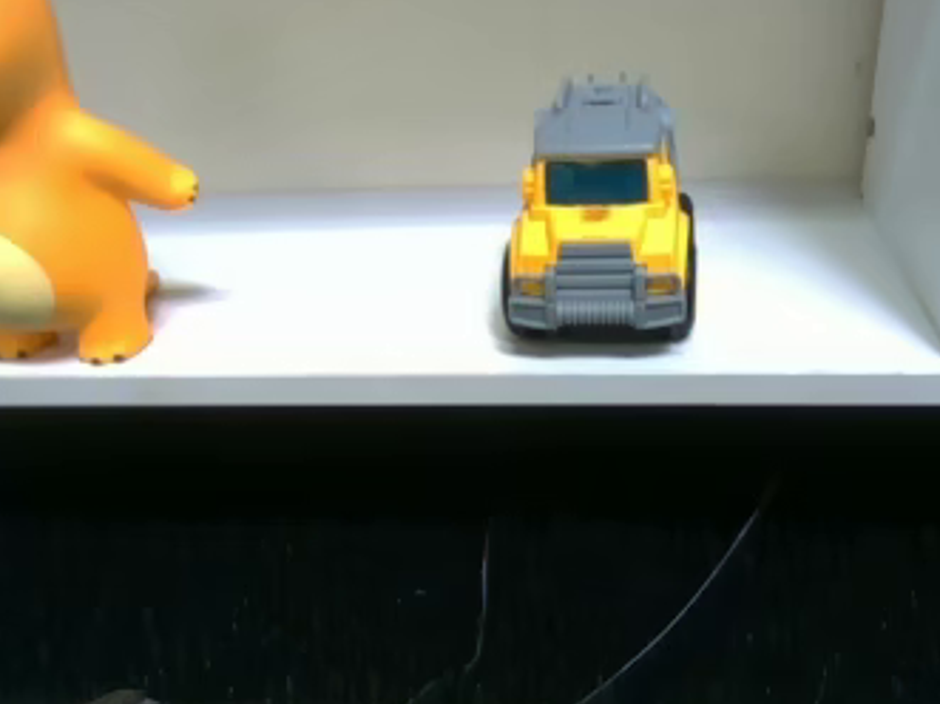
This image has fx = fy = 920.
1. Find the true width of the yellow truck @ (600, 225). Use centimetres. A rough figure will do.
5 cm
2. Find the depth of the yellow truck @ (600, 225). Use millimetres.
277 mm
